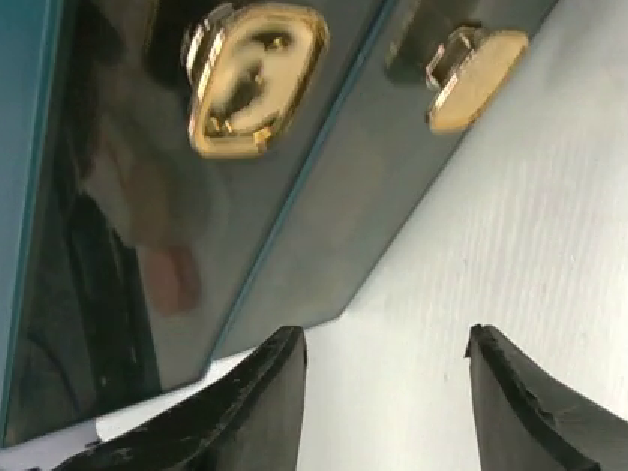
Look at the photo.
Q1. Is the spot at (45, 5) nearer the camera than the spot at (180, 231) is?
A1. Yes.

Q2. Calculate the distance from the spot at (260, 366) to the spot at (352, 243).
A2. 15.4 cm

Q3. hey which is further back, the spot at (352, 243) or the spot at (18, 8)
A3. The spot at (352, 243) is deeper.

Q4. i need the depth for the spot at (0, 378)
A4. About 19.7 cm.

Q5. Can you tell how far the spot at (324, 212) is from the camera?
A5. About 22.8 cm.

